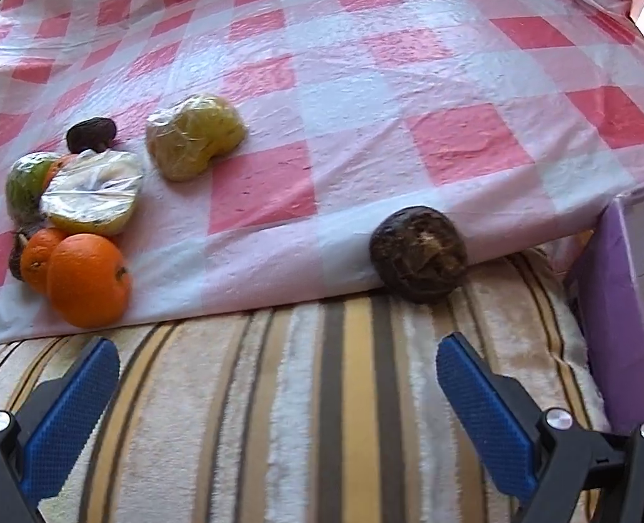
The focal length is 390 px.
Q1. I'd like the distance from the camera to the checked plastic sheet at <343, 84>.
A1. 234 mm

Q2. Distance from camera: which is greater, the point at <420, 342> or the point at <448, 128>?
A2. the point at <448, 128>

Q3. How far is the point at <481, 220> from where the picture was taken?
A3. 161 mm

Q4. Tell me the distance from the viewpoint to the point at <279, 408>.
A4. 121 mm

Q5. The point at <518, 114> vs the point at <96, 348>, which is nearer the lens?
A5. the point at <96, 348>

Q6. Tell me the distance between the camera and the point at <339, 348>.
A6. 139 mm

